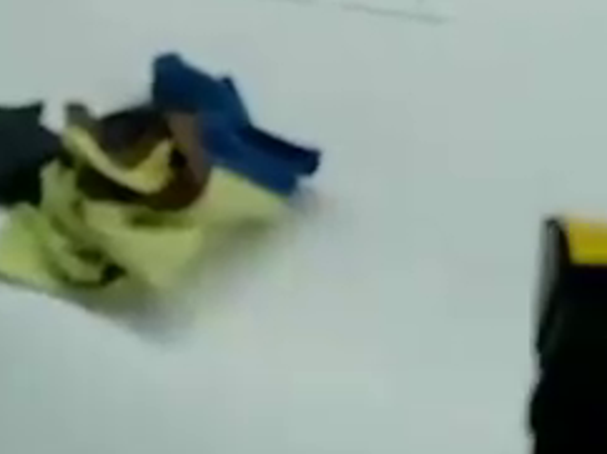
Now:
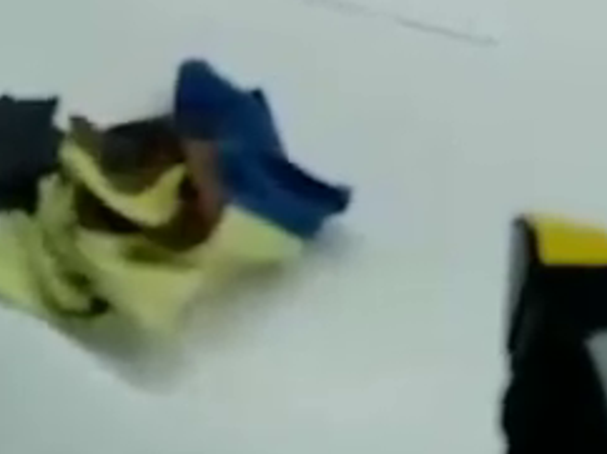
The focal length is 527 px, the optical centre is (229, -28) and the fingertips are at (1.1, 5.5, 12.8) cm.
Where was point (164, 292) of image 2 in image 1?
[167, 251]
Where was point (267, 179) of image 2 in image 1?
[244, 144]
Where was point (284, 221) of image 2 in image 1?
[264, 180]
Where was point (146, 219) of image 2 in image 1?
[144, 187]
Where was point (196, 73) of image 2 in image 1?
[170, 66]
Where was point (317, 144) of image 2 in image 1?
[286, 117]
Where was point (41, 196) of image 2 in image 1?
[44, 184]
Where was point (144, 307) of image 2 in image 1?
[151, 266]
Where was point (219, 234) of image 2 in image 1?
[208, 194]
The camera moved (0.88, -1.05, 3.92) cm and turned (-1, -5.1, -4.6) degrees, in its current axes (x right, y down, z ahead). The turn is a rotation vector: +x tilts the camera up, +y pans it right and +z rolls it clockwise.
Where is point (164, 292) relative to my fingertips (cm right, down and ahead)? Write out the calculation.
In image 1: (167, 251)
Lens distortion: too large to triangulate
Depth ≈ 21.3 cm
Right of the camera ≈ -3.0 cm
Down from the camera ≈ 15.0 cm
Offset = (right, down, depth) - fingertips = (-3.0, 15.0, 21.3) - (1.1, 5.5, 12.8) = (-4.1, 9.5, 8.5) cm
Is that point where the fingertips would close? no
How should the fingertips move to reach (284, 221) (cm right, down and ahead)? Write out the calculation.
In image 1: (264, 180)
Lens distortion: too large to triangulate
Depth ≈ 25.4 cm
Right of the camera ≈ 2.9 cm
Down from the camera ≈ 13.1 cm
Offset = (right, down, depth) - fingertips = (2.9, 13.1, 25.4) - (1.1, 5.5, 12.8) = (1.8, 7.6, 12.6) cm
Is that point where the fingertips would close? no
